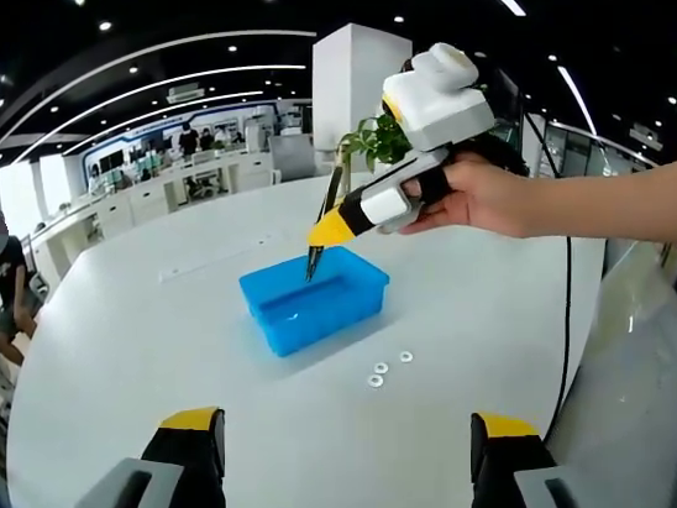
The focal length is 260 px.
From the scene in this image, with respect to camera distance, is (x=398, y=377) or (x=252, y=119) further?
(x=252, y=119)

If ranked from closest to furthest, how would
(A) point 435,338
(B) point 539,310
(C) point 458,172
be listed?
(C) point 458,172 < (A) point 435,338 < (B) point 539,310

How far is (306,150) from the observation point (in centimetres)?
247.1

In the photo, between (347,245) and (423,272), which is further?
(347,245)

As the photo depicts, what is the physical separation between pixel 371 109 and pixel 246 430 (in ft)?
10.483

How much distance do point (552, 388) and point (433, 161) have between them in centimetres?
29.2

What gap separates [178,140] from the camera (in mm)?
3961

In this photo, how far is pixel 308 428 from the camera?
20.2 centimetres

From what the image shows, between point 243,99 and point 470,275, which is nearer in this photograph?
point 470,275

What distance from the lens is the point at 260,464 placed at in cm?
16.6

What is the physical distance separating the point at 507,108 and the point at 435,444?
200.7 cm

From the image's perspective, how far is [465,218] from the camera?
220 mm

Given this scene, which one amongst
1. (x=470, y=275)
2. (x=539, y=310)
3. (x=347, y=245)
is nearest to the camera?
(x=539, y=310)

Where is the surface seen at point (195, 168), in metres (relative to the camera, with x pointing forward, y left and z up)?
(2.280, 1.442, 0.903)

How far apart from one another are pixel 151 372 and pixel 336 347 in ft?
0.820

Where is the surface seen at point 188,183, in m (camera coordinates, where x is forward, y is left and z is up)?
(3.820, 2.541, 1.264)

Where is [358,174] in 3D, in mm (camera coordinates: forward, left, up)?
(1221, -95, 383)

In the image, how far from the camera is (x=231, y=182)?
8.807 ft

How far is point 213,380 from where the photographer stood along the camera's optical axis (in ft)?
0.819

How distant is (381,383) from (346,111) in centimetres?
302.4

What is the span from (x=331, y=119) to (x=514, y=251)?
296.2 centimetres

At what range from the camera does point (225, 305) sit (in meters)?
0.371

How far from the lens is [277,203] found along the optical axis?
2.728 ft
